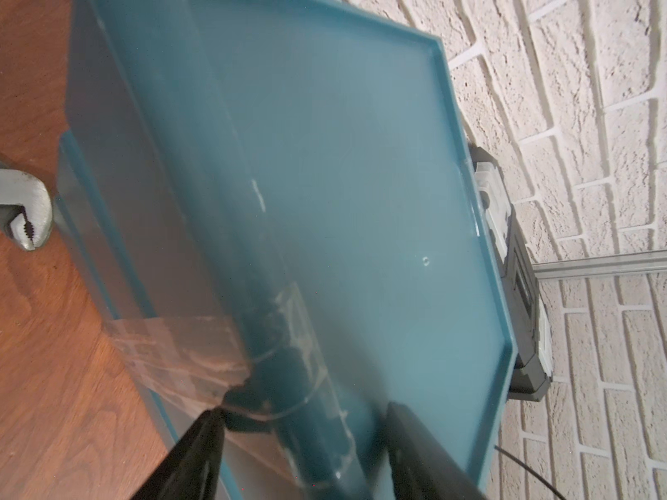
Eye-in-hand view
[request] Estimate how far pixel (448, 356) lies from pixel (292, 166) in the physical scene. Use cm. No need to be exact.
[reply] 11
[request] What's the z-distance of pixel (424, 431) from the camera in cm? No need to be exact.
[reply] 8
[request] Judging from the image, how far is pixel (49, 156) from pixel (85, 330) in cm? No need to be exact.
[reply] 13
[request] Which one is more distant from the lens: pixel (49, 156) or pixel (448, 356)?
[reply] pixel (49, 156)
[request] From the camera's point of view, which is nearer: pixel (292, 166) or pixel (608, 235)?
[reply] pixel (292, 166)
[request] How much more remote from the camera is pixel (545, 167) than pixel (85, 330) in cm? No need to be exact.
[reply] 34
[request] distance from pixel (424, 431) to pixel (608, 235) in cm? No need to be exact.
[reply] 83
